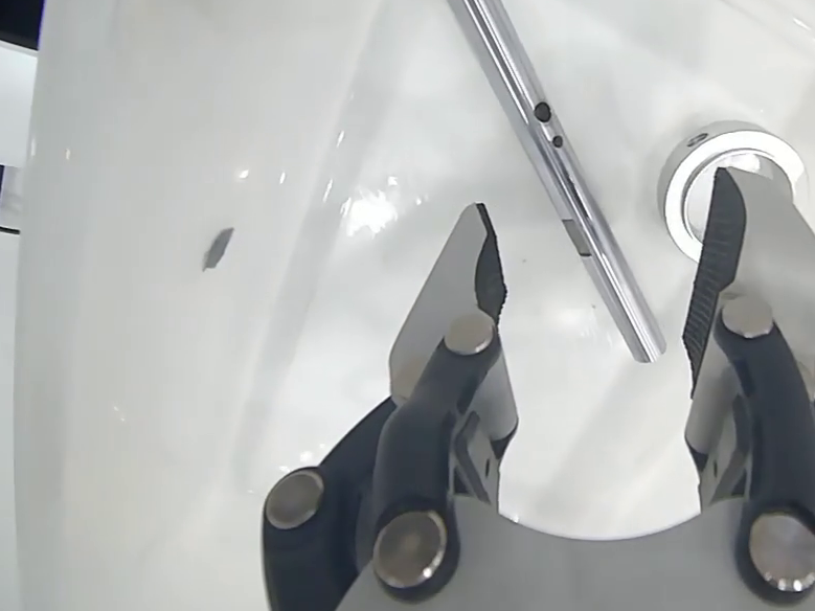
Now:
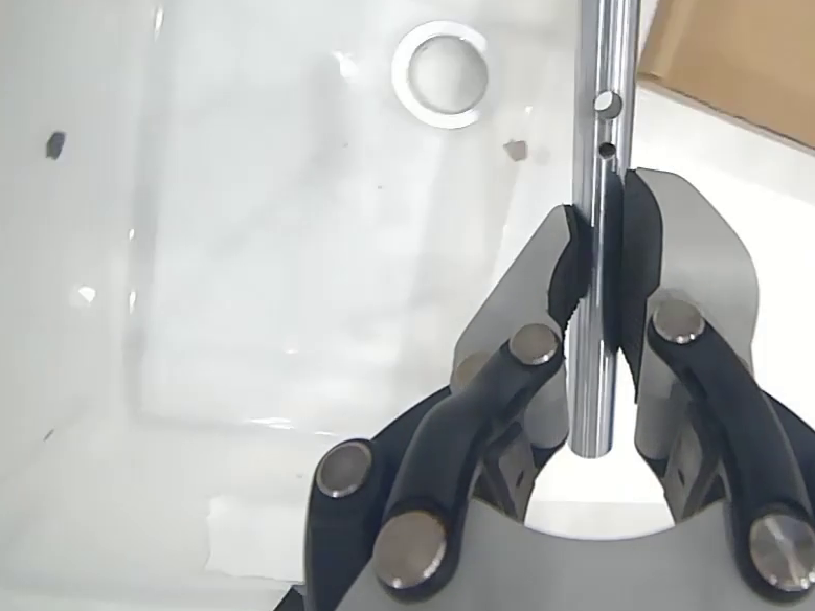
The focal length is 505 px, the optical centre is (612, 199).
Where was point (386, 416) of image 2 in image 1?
hidden
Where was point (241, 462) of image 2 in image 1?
hidden
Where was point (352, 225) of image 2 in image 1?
[549, 346]
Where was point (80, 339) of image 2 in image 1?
[197, 409]
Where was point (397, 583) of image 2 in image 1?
on the gripper
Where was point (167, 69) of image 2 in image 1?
[376, 117]
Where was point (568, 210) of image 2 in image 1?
on the gripper
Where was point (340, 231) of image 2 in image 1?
[534, 351]
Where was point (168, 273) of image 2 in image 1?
[319, 359]
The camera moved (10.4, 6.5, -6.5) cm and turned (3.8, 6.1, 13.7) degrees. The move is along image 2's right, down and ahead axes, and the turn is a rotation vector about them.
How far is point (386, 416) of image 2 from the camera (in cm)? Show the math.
Match in image 1: hidden, so can't triangulate
Estimated depth ~ 29.3 cm
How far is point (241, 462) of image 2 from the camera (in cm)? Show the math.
Match in image 1: hidden, so can't triangulate
Estimated depth ~ 27.5 cm
